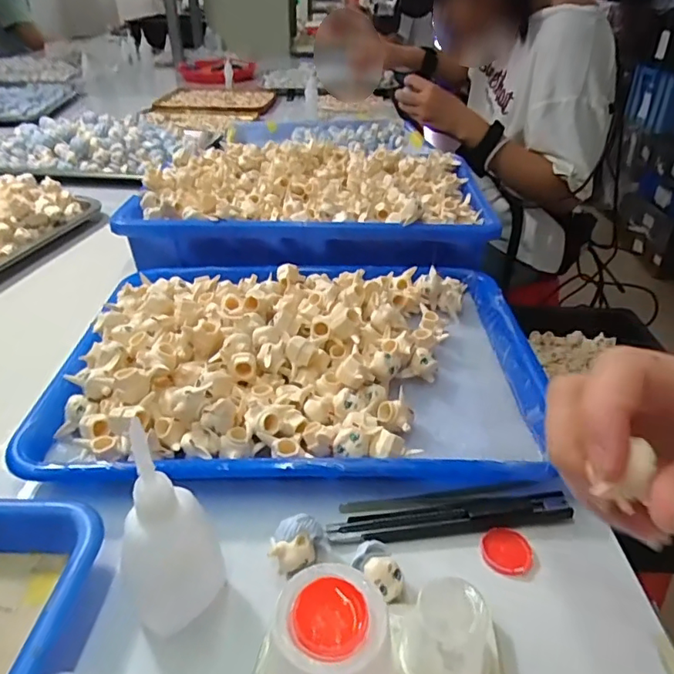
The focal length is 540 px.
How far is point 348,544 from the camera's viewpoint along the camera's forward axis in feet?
0.931

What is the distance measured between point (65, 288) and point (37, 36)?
1.919 metres

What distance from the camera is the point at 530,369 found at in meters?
0.369

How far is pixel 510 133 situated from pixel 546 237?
0.205 m

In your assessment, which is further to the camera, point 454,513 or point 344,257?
point 344,257

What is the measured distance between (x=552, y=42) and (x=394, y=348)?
0.703m

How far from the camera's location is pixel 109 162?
76.4cm

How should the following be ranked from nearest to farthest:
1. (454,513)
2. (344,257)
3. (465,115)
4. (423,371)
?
(454,513) → (423,371) → (344,257) → (465,115)

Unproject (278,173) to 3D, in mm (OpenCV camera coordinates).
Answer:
(-64, -181, 591)

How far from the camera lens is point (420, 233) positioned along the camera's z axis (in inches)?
19.47

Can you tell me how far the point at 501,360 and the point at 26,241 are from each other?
19.39 inches

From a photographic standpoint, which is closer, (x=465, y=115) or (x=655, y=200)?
(x=465, y=115)

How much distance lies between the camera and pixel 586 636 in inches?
9.80

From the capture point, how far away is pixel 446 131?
910 millimetres

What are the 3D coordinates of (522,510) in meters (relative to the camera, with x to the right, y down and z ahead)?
(0.102, 0.095, 0.294)

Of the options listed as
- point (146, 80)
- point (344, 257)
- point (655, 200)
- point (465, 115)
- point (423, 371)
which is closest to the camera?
point (423, 371)

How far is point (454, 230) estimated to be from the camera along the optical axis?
49.3 centimetres

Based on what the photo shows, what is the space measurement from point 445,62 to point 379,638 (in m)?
1.232

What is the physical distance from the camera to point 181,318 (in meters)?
0.387

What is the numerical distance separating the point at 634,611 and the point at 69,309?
52.0cm

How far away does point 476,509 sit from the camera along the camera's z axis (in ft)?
0.967

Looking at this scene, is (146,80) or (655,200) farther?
(655,200)

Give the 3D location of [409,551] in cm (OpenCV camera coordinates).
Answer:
(3.8, 11.3, 28.0)
